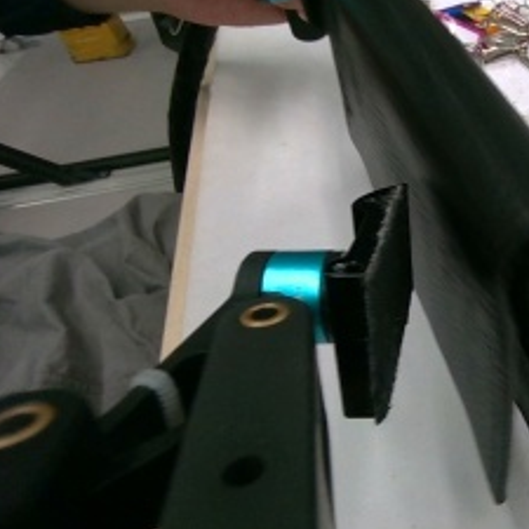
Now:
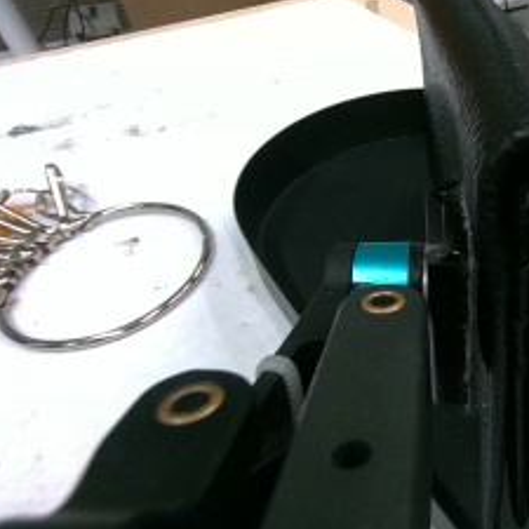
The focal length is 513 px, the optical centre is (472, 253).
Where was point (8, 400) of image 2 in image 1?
out of view
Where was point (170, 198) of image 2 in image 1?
out of view
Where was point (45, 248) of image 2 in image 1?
out of view
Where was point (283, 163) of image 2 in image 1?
out of view
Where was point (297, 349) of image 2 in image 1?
on the gripper
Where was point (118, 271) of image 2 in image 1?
out of view
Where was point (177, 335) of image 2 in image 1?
out of view
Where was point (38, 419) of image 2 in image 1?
out of view
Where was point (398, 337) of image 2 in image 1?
on the gripper
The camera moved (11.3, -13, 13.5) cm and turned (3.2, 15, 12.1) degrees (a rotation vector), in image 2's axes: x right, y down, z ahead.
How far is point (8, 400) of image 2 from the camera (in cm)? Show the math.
Match in image 1: out of view, so can't triangulate
Estimated depth ≈ 17.8 cm
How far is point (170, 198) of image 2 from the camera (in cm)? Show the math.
Match in image 1: out of view, so can't triangulate
Estimated depth ≈ 26.6 cm
